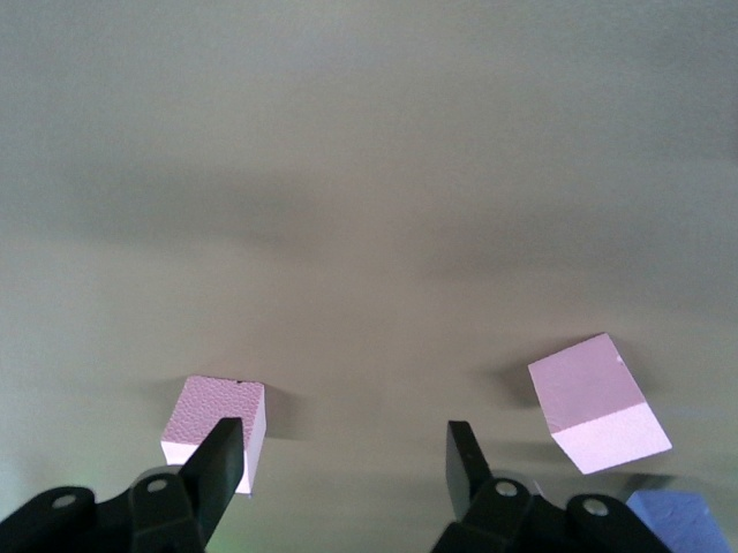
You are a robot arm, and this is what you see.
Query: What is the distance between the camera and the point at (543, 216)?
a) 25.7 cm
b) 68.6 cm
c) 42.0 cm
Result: a
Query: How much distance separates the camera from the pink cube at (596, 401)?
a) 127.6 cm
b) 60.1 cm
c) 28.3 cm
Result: c
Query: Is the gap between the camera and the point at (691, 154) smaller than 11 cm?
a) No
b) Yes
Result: a
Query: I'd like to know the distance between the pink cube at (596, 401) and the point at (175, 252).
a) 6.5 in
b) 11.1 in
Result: b
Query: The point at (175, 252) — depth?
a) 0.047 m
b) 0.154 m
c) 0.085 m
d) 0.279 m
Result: d
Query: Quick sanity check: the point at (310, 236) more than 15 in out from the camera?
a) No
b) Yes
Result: a
